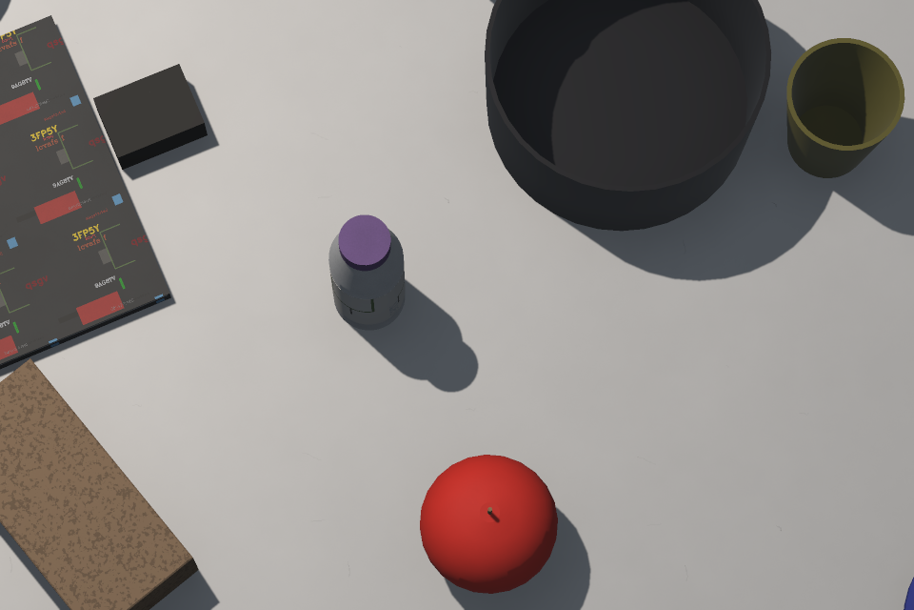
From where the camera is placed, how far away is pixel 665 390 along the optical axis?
186.7 centimetres

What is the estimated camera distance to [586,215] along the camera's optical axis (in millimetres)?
1868

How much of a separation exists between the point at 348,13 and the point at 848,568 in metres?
0.463

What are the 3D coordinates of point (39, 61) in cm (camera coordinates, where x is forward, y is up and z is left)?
(190.5, 15.1, 25.9)

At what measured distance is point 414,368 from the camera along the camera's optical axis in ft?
6.134

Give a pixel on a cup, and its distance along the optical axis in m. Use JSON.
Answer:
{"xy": [841, 105], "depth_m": 1.904}

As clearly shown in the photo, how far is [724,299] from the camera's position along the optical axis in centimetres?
188.1

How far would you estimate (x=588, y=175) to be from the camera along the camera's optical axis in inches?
74.65

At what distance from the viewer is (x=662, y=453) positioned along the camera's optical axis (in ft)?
6.095

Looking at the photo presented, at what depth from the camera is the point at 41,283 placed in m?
1.870

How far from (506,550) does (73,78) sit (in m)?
0.408

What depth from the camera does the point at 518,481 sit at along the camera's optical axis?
70.21 inches

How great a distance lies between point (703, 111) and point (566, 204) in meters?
0.115

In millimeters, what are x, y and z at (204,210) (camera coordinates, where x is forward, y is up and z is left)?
(1893, 58, 156)

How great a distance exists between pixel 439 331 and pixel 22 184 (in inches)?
10.69
